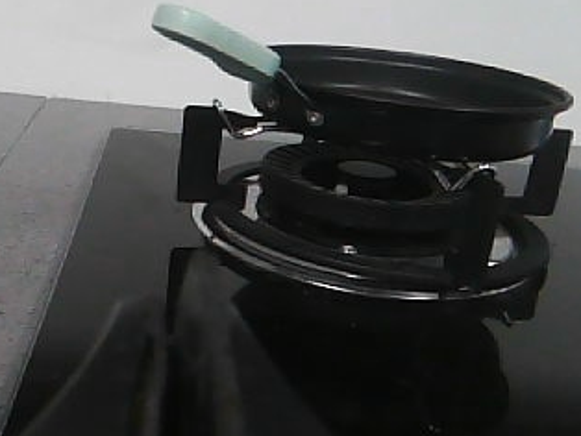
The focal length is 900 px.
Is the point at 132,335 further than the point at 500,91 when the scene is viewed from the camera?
No

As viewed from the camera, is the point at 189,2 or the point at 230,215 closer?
the point at 230,215

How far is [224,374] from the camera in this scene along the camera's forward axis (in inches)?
3.94

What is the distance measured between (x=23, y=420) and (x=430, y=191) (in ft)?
0.800

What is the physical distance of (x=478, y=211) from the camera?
15.81 inches

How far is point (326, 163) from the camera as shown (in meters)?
0.481

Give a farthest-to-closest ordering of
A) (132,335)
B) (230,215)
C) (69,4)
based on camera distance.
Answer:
(69,4)
(230,215)
(132,335)

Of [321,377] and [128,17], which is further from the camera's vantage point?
[128,17]

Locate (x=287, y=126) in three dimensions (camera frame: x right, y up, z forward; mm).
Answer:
(-1, 43, 426)

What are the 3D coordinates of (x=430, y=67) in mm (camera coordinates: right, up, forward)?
(81, 88, 540)

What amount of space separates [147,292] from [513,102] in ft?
0.747

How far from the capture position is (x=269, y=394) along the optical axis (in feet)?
0.312

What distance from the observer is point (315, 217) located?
43.8 centimetres

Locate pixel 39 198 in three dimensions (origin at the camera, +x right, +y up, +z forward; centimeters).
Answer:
(-13.9, 1.0, 49.4)

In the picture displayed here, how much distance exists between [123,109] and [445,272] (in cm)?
37.6

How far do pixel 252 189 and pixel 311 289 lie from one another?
0.095 m

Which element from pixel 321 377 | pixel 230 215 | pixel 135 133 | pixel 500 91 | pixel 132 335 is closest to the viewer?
pixel 132 335

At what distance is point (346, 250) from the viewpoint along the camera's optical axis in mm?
429

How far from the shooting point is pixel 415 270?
413 millimetres

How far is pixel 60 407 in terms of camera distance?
8.9 cm

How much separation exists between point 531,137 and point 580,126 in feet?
1.274

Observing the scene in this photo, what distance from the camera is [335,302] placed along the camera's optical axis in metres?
0.403

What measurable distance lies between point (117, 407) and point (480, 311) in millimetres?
343
